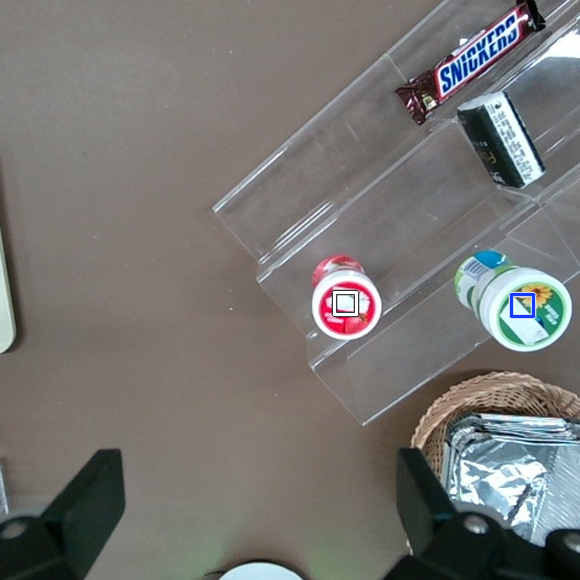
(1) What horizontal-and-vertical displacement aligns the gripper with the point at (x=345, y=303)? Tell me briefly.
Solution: Slide 51 mm right and 16 mm up.
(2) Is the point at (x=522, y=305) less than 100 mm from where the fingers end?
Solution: No.
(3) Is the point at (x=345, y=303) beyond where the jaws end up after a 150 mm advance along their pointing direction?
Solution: Yes.
